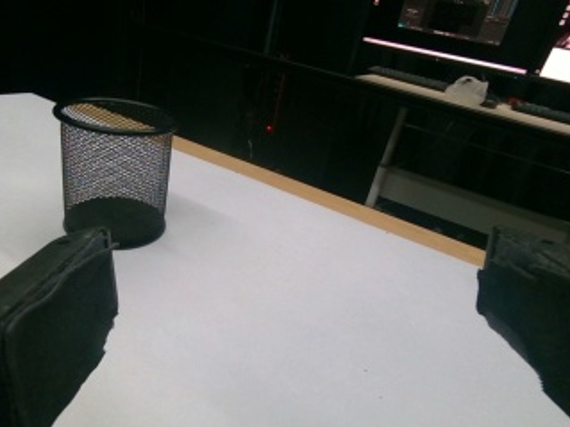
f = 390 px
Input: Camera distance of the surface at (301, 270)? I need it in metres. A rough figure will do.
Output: Somewhere near 0.33 metres.
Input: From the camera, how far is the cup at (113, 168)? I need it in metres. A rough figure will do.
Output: 0.27 metres, roughly.
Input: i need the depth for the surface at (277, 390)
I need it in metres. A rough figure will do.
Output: Roughly 0.22 metres.
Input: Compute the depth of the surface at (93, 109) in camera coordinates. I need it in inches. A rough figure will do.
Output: The camera is 12 inches from the surface at (93, 109).
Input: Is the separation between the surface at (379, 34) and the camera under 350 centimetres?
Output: yes
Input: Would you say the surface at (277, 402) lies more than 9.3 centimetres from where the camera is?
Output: yes
